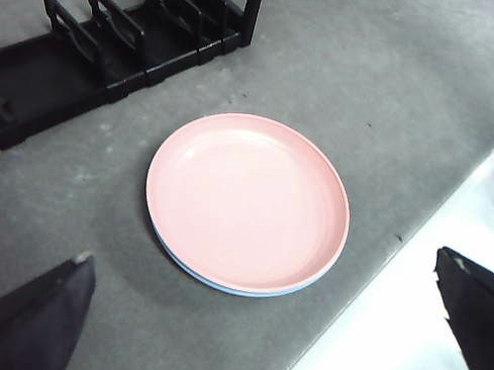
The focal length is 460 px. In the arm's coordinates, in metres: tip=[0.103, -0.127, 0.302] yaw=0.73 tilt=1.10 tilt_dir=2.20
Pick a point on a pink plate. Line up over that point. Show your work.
Pink plate: pixel (249, 203)
Going straight down, the gripper lands: below the image
Error right in the image: about 0.034 m
Error up in the image: about 0.216 m
Image right, in the arm's axes = (cos(yaw), sin(yaw)) = (cos(0.73), sin(0.73)) = (0.745, 0.667)
Image up, in the arm's axes = (-sin(yaw), cos(yaw)) = (-0.667, 0.745)
Move = error right * image right + error up * image up = 0.034 * (0.745, 0.667) + 0.216 * (-0.667, 0.745) = (-0.119, 0.184) m
Target = tip + move = (0.103, -0.127) + (-0.119, 0.184) = (-0.016, 0.057) m
Length of the move = sqrt((-0.119)^2 + 0.184^2) = 0.219 m
Lined up before moving (within 0.02 m)? 0.219 >= 0.02, so no
